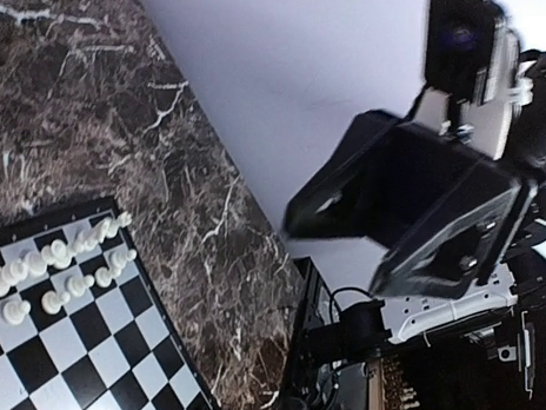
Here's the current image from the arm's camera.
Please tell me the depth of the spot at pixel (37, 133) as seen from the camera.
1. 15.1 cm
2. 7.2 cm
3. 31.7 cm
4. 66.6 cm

3. 31.7 cm

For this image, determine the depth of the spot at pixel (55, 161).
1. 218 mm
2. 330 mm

2. 330 mm

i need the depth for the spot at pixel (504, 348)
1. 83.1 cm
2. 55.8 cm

1. 83.1 cm

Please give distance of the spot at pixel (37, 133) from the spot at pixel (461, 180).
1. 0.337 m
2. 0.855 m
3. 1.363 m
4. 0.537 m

1. 0.337 m

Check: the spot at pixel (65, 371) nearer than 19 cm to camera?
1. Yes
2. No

2. No

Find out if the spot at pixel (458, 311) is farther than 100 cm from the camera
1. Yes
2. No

2. No

